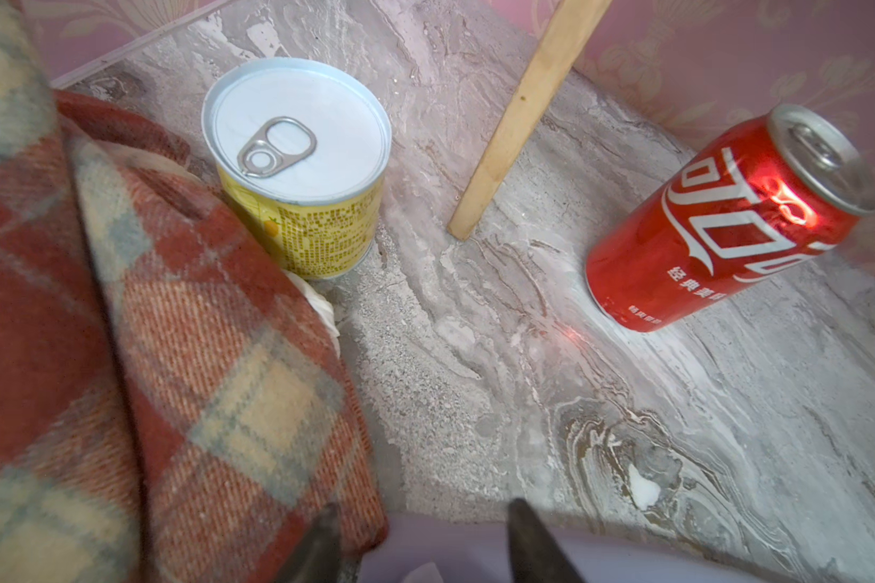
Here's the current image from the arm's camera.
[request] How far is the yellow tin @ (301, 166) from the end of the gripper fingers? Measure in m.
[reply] 0.127 m
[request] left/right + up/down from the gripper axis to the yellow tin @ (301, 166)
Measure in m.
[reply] 0.050 m to the left / 0.072 m up
